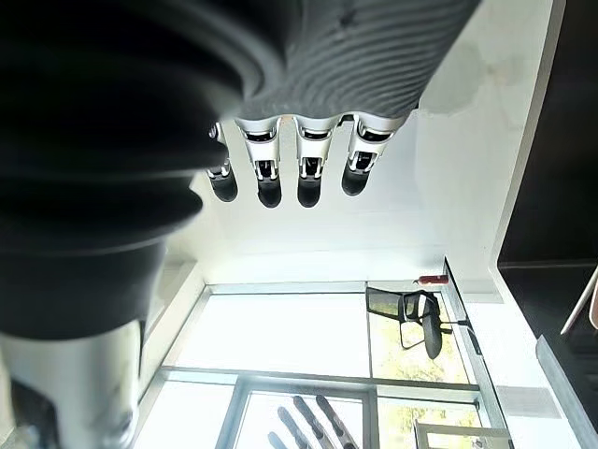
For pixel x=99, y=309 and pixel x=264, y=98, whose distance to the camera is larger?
Pixel x=264, y=98
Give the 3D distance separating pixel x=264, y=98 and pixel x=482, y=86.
56.1 centimeters
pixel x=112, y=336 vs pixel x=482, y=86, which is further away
Pixel x=482, y=86
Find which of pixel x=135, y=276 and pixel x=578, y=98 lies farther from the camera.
Pixel x=578, y=98
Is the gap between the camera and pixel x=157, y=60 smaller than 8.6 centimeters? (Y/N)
Y
